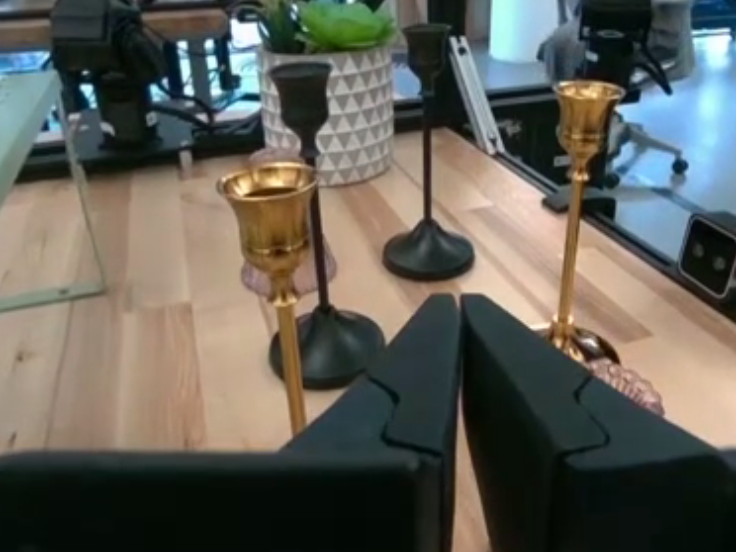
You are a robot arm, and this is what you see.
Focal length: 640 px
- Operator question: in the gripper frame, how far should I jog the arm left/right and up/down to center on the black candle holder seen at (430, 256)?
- 0.009 meters to the right; 0.131 meters down
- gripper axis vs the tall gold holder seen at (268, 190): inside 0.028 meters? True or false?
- False
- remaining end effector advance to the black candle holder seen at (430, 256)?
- 0.335 meters
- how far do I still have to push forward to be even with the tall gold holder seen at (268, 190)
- 0.101 meters
